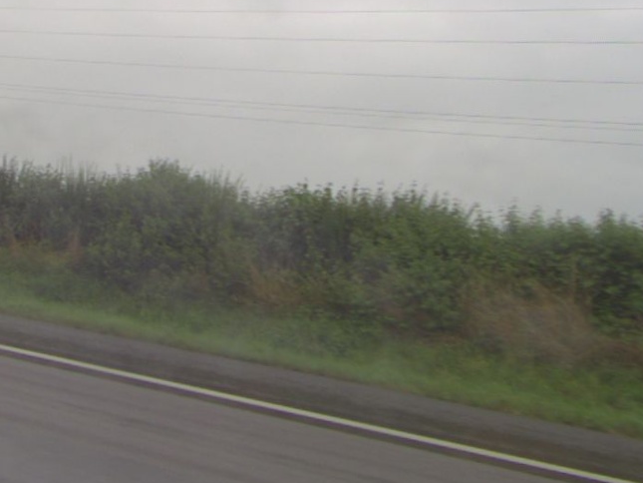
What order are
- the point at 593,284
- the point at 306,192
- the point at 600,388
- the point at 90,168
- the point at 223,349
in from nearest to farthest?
the point at 223,349 < the point at 600,388 < the point at 593,284 < the point at 306,192 < the point at 90,168

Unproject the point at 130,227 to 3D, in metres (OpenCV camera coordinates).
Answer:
(-3.81, -0.27, 19.48)

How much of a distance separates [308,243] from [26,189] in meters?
7.06

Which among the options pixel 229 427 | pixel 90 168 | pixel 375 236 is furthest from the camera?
pixel 90 168

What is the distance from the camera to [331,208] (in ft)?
63.7

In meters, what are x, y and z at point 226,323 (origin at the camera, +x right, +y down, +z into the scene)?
(-1.64, 1.36, 17.10)

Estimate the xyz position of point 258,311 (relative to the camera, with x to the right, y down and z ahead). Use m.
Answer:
(-1.11, 1.18, 17.45)

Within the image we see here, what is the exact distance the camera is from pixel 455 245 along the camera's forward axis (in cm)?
1795

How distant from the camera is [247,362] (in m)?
13.7

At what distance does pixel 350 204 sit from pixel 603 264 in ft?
15.4

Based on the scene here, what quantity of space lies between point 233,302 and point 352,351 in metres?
2.67

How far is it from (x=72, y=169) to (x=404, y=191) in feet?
24.6

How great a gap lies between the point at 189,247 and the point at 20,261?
3.60 meters

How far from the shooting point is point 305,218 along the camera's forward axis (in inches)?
746

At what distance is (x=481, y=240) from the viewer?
1857 cm

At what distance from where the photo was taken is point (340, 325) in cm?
1669

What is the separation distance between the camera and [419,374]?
14624 millimetres

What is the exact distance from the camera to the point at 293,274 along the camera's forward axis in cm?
1808

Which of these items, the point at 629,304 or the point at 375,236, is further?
the point at 375,236

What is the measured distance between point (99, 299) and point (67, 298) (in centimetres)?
65

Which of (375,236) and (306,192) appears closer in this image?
(375,236)

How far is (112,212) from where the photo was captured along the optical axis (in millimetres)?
20098

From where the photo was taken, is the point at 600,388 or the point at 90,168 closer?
the point at 600,388
